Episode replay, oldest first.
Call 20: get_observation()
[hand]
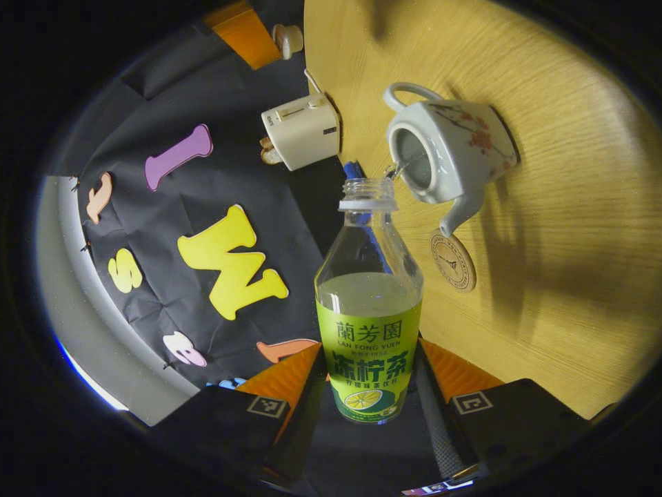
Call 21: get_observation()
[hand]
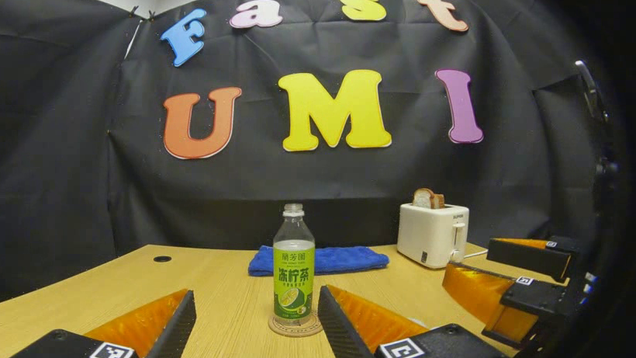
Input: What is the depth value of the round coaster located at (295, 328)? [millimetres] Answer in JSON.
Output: {"value_mm": 292}
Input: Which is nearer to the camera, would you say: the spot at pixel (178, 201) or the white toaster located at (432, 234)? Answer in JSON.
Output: {"value": "white toaster located at (432, 234)"}
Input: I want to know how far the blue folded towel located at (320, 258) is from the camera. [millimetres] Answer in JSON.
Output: {"value_mm": 575}
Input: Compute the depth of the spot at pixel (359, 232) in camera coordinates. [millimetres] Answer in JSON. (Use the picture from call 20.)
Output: {"value_mm": 109}
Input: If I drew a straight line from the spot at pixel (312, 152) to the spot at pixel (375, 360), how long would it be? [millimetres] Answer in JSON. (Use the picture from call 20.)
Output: {"value_mm": 516}
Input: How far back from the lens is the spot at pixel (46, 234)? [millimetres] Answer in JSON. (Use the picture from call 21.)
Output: {"value_mm": 408}
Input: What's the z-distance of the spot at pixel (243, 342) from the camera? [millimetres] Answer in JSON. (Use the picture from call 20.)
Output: {"value_mm": 731}
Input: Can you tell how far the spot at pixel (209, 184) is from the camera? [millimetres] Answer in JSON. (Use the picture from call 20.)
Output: {"value_mm": 638}
